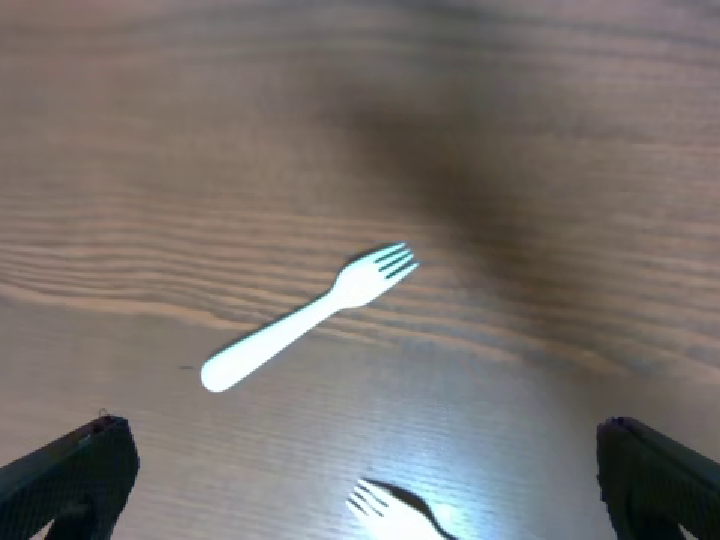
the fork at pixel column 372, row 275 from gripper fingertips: 8.7 inches
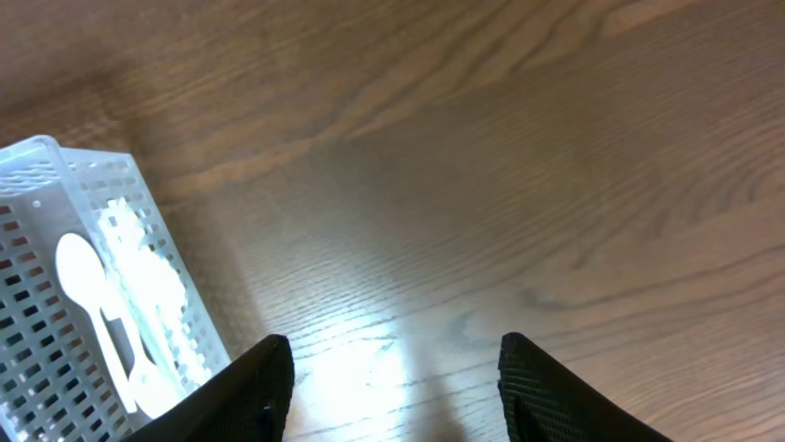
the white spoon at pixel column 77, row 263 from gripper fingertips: 14.1 inches
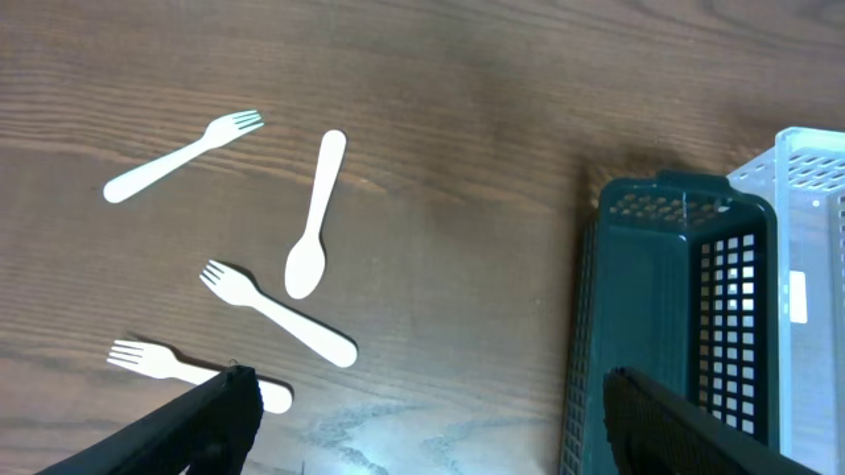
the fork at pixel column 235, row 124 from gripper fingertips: 15.5 inches
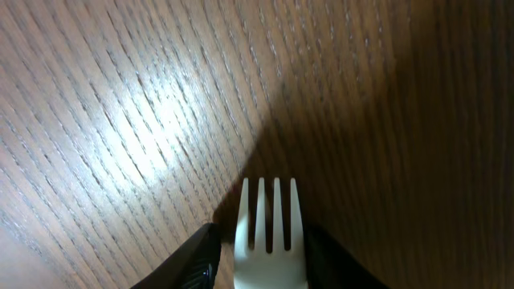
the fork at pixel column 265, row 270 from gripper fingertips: 0.6 inches
